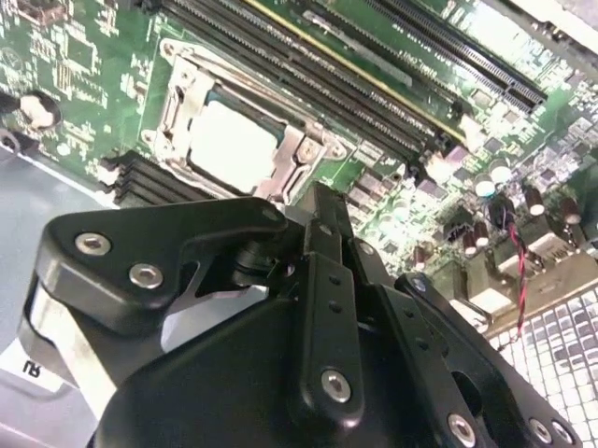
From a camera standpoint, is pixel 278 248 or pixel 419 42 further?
pixel 419 42

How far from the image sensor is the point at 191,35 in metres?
0.172

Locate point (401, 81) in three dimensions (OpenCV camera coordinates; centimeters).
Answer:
(4.4, -6.0, 15.6)

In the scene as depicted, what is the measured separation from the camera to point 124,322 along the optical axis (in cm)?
6.8

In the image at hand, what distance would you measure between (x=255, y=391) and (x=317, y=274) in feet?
0.111

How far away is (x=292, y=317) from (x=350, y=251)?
0.149 feet

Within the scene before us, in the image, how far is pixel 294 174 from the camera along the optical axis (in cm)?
20.0

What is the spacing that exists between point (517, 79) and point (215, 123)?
0.136m

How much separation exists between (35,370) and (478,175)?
23.6 cm

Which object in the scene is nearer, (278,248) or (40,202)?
(278,248)

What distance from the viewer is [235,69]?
0.175 m

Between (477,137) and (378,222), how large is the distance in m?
0.075

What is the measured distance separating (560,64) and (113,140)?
0.231 metres

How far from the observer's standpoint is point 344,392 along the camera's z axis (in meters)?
0.063

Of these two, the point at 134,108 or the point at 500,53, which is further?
the point at 134,108

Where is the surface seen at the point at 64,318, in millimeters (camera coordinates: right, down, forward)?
(-44, 18, 70)

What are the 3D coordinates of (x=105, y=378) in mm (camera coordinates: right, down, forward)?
(-33, 27, 63)

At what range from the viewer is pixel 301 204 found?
155 millimetres

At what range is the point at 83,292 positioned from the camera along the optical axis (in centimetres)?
6.7

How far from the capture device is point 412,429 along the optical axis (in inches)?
2.65

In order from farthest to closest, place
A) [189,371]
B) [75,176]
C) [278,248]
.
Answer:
[75,176], [278,248], [189,371]

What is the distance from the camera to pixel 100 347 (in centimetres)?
6.6

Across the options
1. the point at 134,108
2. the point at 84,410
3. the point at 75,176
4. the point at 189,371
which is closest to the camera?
the point at 189,371
